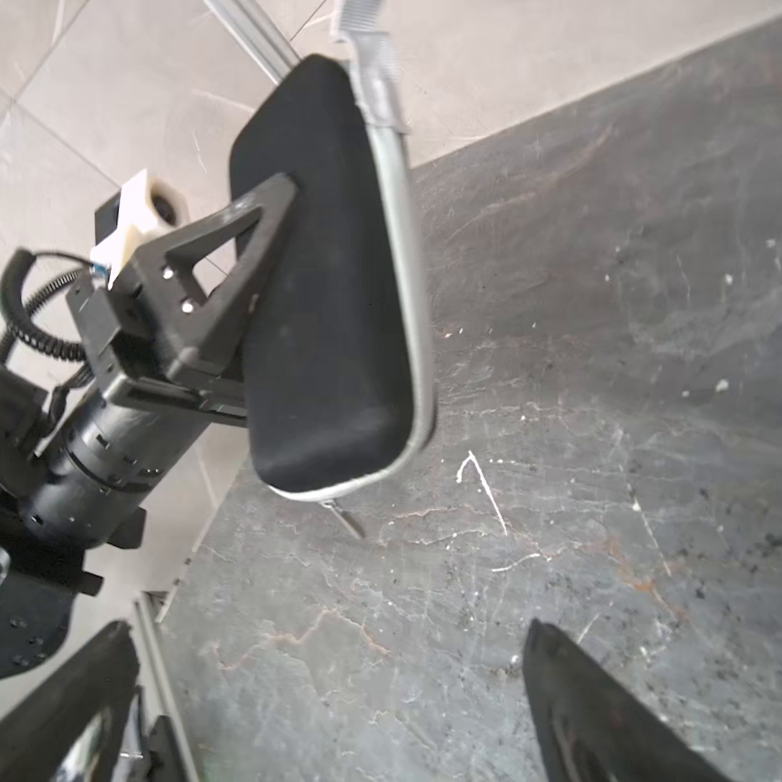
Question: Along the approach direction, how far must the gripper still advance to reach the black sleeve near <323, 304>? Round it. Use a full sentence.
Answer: The forward offset of the black sleeve near <323, 304> from the gripper's fingertips along the gripper's axis is 9 centimetres.

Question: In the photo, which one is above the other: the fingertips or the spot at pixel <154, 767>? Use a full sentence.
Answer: The fingertips appear above the spot at pixel <154, 767> in the photo.

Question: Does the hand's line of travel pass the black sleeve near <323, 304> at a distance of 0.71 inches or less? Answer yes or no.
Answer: no

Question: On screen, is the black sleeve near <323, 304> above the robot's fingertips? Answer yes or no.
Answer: Yes.

